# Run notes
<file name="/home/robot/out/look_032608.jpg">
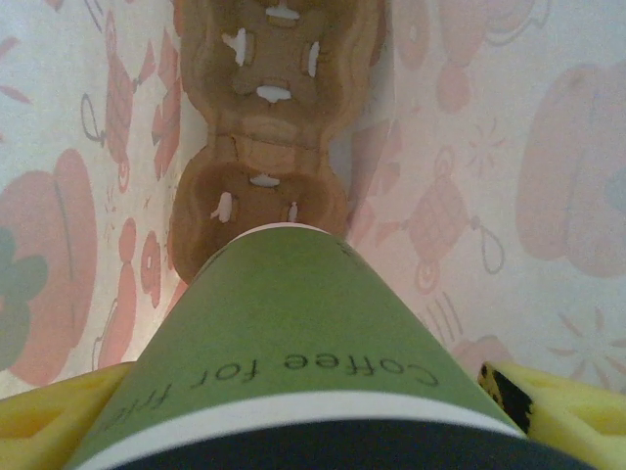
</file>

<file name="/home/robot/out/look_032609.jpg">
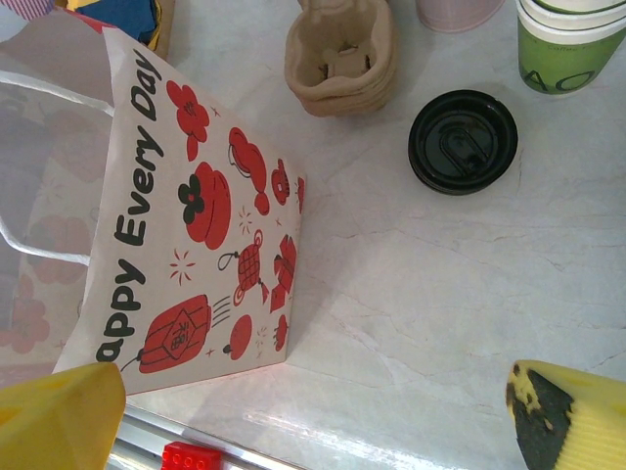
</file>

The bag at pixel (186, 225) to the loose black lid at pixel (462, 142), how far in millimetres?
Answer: 260
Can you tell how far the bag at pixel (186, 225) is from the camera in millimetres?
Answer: 233
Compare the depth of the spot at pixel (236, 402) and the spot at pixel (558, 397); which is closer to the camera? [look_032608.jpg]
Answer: spot at pixel (236, 402)
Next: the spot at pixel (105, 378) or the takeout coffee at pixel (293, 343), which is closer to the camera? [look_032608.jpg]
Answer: takeout coffee at pixel (293, 343)
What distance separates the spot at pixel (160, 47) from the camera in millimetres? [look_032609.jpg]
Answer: 568
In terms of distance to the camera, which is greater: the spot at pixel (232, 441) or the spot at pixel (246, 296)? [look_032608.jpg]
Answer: spot at pixel (246, 296)
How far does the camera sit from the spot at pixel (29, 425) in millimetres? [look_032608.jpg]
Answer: 70
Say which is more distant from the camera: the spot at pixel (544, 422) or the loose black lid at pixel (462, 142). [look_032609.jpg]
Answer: loose black lid at pixel (462, 142)
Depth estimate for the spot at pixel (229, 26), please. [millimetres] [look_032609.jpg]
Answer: 542
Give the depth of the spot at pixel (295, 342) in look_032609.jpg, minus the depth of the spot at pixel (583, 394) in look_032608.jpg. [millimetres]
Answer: 335
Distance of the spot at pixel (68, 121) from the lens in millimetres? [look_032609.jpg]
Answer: 296
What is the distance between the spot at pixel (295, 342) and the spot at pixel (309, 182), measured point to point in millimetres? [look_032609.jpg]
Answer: 177
